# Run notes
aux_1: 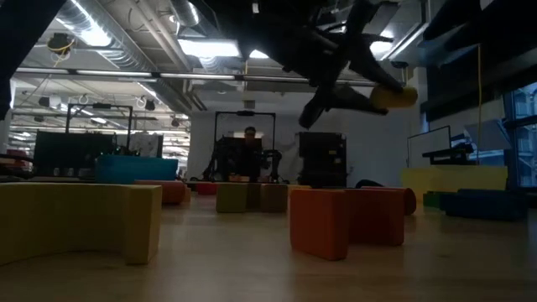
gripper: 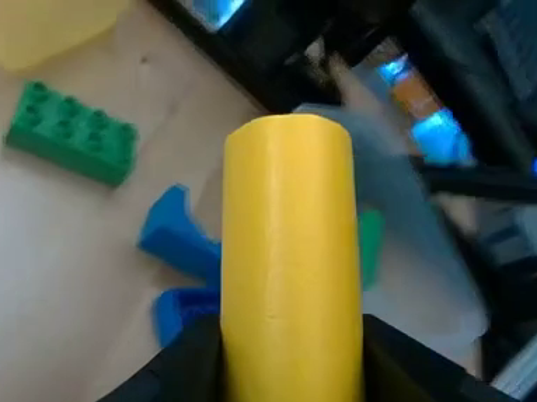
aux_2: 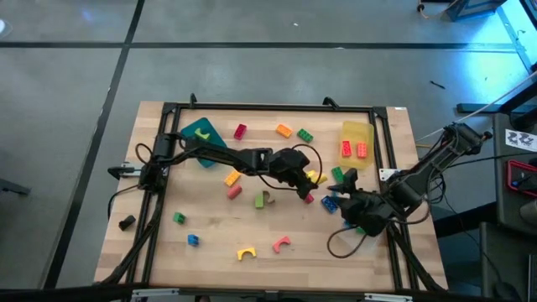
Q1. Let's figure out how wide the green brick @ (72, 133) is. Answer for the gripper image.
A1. My estimate is 3.5 cm.

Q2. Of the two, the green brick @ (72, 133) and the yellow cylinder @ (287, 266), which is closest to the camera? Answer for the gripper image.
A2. The yellow cylinder is nearer the lens.

